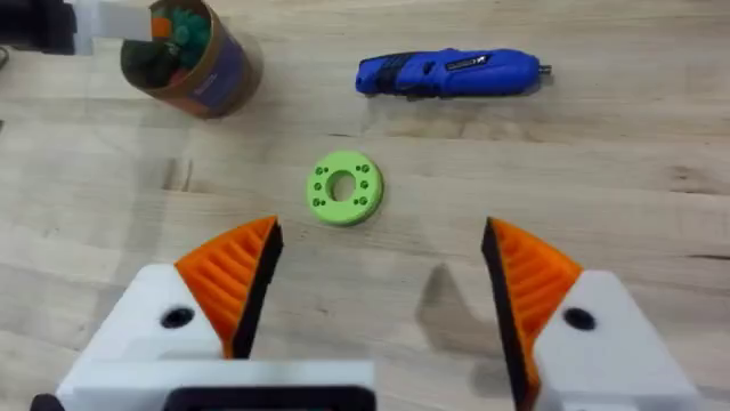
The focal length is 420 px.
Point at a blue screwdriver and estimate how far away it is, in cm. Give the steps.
Pixel: (447, 73)
Edge pixels: (358, 72), (550, 72)
Span in pixels = 550 - 358 = 192 px
Real span ≈ 21.6 cm
Distance = focal length · real span / span in pixels = 420 · 21.6 / 192 = 47.2 cm
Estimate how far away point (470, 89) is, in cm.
46.1
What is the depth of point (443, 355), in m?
0.426
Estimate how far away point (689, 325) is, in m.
0.372
